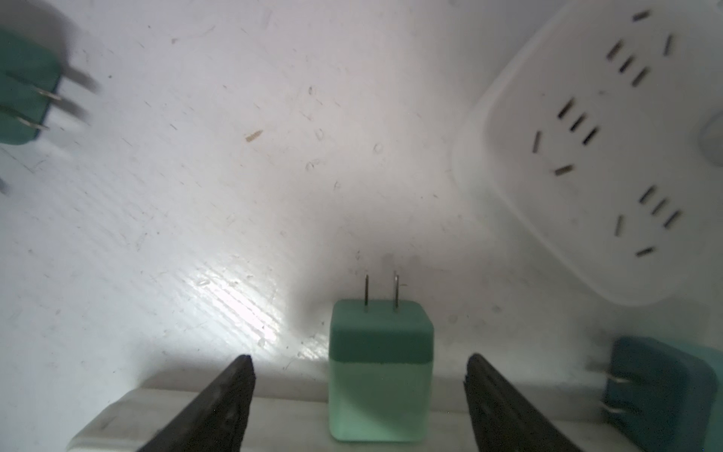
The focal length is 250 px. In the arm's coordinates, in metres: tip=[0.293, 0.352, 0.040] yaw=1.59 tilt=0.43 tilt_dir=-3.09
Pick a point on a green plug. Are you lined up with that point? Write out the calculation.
Green plug: pixel (381, 372)
Going straight down, the gripper lands at: (357, 362)
Error right in the picture ~ 0.010 m
Error up in the picture ~ -0.003 m
Picture right, in the arm's axes = (cos(yaw), sin(yaw)) = (cos(1.59), sin(1.59)) = (-0.019, 1.000)
Picture up, in the arm's axes = (-sin(yaw), cos(yaw)) = (-1.000, -0.019)
Move = error right * picture right + error up * picture up = 0.010 * (-0.019, 1.000) + (-0.003) * (-1.000, -0.019) = (0.003, 0.010) m
Goal = tip + move = (0.293, 0.352) + (0.003, 0.010) = (0.296, 0.362) m
Distance to move = sqrt(0.003**2 + 0.010**2) = 0.010 m
Lined up (within 0.02 m)? 0.010 < 0.02, so yes
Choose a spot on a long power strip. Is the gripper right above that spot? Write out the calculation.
Long power strip: pixel (117, 420)
Going straight down, the gripper lands at: (357, 362)
Error right in the picture ~ -0.094 m
Error up in the picture ~ -0.022 m
Picture right, in the arm's axes = (cos(yaw), sin(yaw)) = (cos(1.59), sin(1.59)) = (-0.019, 1.000)
Picture up, in the arm's axes = (-sin(yaw), cos(yaw)) = (-1.000, -0.019)
Move = error right * picture right + error up * picture up = -0.094 * (-0.019, 1.000) + (-0.022) * (-1.000, -0.019) = (0.024, -0.094) m
Goal = tip + move = (0.293, 0.352) + (0.024, -0.094) = (0.317, 0.258) m
Distance to move = sqrt(0.024**2 + (-0.094)**2) = 0.097 m
Lined up (within 0.02 m)? 0.097 >= 0.02, so no
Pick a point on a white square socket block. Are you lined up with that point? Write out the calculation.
White square socket block: pixel (606, 156)
Going straight down, the gripper lands at: (357, 362)
Error right in the picture ~ 0.088 m
Error up in the picture ~ 0.072 m
Picture right, in the arm's axes = (cos(yaw), sin(yaw)) = (cos(1.59), sin(1.59)) = (-0.019, 1.000)
Picture up, in the arm's axes = (-sin(yaw), cos(yaw)) = (-1.000, -0.019)
Move = error right * picture right + error up * picture up = 0.088 * (-0.019, 1.000) + 0.072 * (-1.000, -0.019) = (-0.074, 0.087) m
Goal = tip + move = (0.293, 0.352) + (-0.074, 0.087) = (0.219, 0.439) m
Distance to move = sqrt((-0.074)**2 + 0.087**2) = 0.114 m
Lined up (within 0.02 m)? 0.114 >= 0.02, so no
